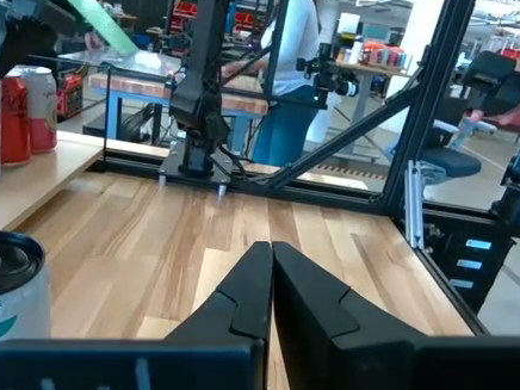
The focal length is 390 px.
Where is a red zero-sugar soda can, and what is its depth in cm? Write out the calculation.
Position in the image: (37, 75)
Edges: (34, 66), (50, 150)
Size in pixels = √((50 - 34)² + (150 - 66)²) = 86 px
Real size ≈ 12.4 cm
Depth = focal length · real size / size in pixels = 390 · 12.4 / 86 = 56.2 cm
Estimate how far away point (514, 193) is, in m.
0.713
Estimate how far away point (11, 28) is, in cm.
39.3
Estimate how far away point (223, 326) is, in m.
0.061
